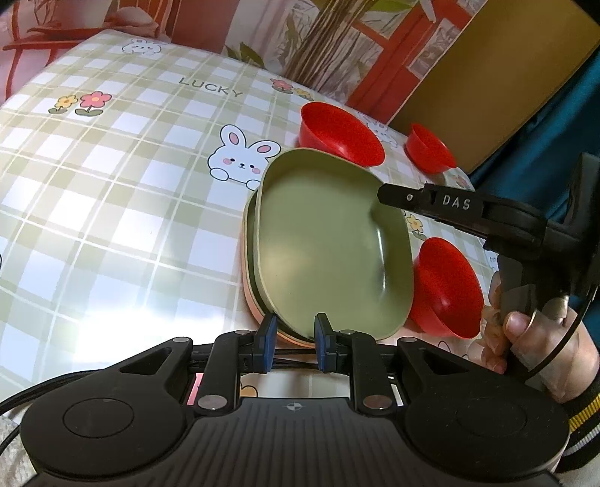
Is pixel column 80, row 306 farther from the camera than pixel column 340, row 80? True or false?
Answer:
False.
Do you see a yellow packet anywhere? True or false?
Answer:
False.
